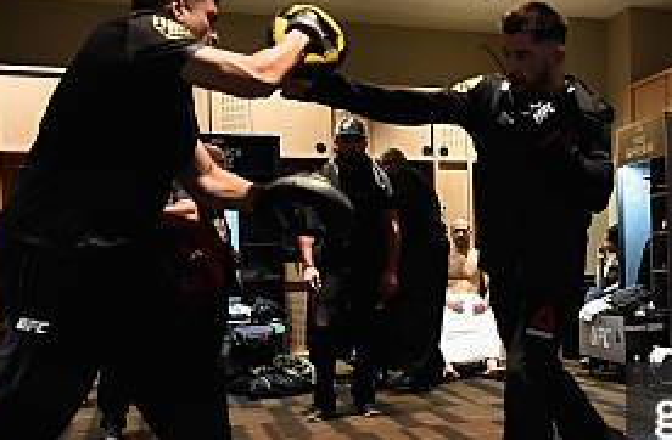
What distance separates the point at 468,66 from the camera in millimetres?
8747

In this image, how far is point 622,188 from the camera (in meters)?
7.32

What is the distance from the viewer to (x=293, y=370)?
6.01 metres

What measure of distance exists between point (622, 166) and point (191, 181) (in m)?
5.70

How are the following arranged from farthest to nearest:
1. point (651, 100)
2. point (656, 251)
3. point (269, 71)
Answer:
point (651, 100) > point (656, 251) > point (269, 71)

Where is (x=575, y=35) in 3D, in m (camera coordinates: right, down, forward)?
(2.26, -1.75, 8.45)

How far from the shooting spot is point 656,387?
214 inches

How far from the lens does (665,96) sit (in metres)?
7.49

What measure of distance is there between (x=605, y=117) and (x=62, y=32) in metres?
6.59

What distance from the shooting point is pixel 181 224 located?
3.39 m

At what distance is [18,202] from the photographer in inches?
83.4

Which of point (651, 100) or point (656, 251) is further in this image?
point (651, 100)

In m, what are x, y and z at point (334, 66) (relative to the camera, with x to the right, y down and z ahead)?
(0.00, -0.37, 2.26)

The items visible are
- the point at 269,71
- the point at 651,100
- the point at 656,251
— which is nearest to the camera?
the point at 269,71

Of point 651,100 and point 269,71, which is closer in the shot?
point 269,71

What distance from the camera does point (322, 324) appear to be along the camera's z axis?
4.87m

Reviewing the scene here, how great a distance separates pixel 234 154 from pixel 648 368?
3.73 m

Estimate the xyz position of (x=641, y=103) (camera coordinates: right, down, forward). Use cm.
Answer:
(273, -106, 793)

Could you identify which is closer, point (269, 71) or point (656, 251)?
point (269, 71)

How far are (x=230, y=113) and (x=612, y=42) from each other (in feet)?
11.8

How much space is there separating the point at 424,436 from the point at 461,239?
343 cm

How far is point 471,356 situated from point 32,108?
3.79 meters

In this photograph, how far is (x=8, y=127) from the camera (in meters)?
7.39
